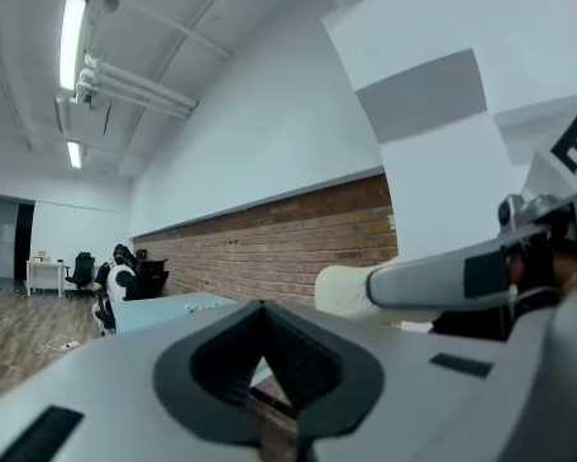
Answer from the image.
What's the distance between the soap located at (343, 289) and the point at (162, 255)?
(1) 176 cm (2) 306 cm (3) 101 cm
Answer: 2
distance from the point at (408, 167) to the point at (109, 163)?
(1) 1938 cm (2) 543 cm (3) 3660 cm (4) 1026 cm
Answer: 2
From the camera's point of view, is the soap located at (343, 289) or the point at (268, 84) farther away?
(1) the soap located at (343, 289) (2) the point at (268, 84)
Answer: 2
